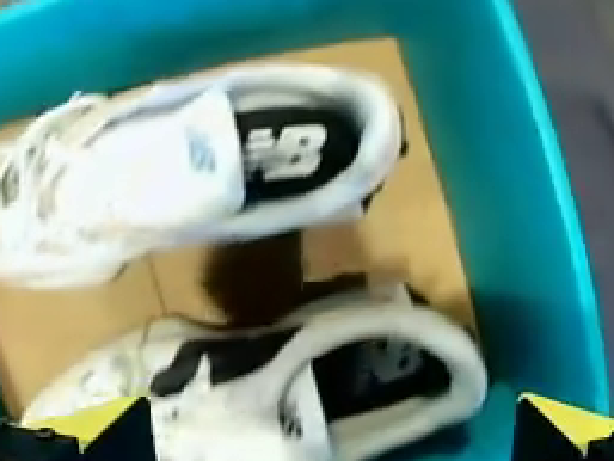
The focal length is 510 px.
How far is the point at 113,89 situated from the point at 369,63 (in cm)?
18.2

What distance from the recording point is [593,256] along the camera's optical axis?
1.234 ft

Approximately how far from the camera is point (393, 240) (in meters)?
0.35

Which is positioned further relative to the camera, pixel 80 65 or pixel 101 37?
pixel 80 65

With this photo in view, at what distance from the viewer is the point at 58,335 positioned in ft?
1.03

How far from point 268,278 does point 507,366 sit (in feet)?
0.58

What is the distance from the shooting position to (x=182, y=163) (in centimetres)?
23.4

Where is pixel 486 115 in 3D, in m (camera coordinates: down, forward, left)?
(-0.065, 0.266, -0.101)

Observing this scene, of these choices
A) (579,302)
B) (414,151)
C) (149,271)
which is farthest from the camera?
(414,151)

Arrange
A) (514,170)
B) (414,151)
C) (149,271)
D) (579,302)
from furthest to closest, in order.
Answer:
1. (414,151)
2. (149,271)
3. (514,170)
4. (579,302)

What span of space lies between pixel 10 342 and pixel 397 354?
0.876ft

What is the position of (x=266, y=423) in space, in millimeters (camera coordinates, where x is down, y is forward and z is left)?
(93, 229, 20)

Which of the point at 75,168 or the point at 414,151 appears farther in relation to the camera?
the point at 414,151

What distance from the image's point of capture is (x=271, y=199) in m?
0.27

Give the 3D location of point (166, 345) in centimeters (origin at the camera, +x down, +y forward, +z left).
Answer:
(6.8, 28.4, 8.4)

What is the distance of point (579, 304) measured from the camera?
0.742 ft

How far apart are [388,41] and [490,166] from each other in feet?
0.44

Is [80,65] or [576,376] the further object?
[80,65]

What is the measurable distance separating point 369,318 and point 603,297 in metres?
0.25

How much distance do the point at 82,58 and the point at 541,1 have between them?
14.60 inches

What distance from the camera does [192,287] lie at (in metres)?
0.33

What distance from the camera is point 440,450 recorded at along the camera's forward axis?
29.0cm

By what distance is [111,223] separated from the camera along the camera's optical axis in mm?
224
